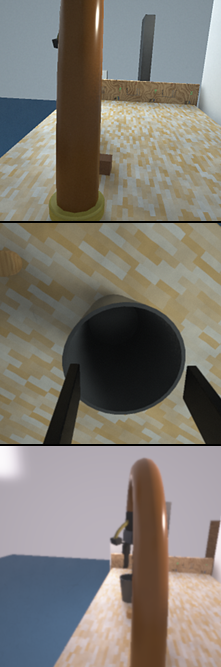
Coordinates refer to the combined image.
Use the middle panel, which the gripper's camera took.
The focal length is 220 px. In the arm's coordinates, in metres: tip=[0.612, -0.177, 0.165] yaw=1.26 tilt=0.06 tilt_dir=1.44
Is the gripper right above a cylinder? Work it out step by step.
Cylinder: pixel (5, 262)
Spot straight below the gripper: (114, 320)
Offset right in the image ≈ -0.109 m
Offset up in the image ≈ 0.066 m
Image right, in the arm's axes = (cos(yaw), sin(yaw)) = (cos(1.26), sin(1.26)) = (0.306, 0.952)
Image up, in the arm's axes = (-sin(yaw), cos(yaw)) = (-0.952, 0.306)
Move = offset right × image right + offset up × image up = -0.109 × (0.306, 0.952) + 0.066 × (-0.952, 0.306) = (-0.096, -0.084) m
Target = tip + move = (0.612, -0.177) + (-0.096, -0.084) = (0.516, -0.261) m
Distance to move = √((-0.096)² + (-0.084)²) = 0.128 m
Lined up (within 0.02 m)? 0.128 ≥ 0.02, so no
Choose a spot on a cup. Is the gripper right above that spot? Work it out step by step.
Cup: pixel (125, 355)
Spot straight below the gripper: (114, 320)
Offset right in the image ≈ 0.010 m
Offset up in the image ≈ -0.032 m
Image right, in the arm's axes = (cos(yaw), sin(yaw)) = (cos(1.26), sin(1.26)) = (0.306, 0.952)
Image up, in the arm's axes = (-sin(yaw), cos(yaw)) = (-0.952, 0.306)
Move = offset right × image right + offset up × image up = 0.010 × (0.306, 0.952) + (-0.032) × (-0.952, 0.306) = (0.034, 0.000) m
Target = tip + move = (0.612, -0.177) + (0.034, 0.000) = (0.646, -0.177) m
Distance to move = √(0.034² + 0.000²) = 0.034 m
Lined up (within 0.02 m)? 0.034 ≥ 0.02, so no
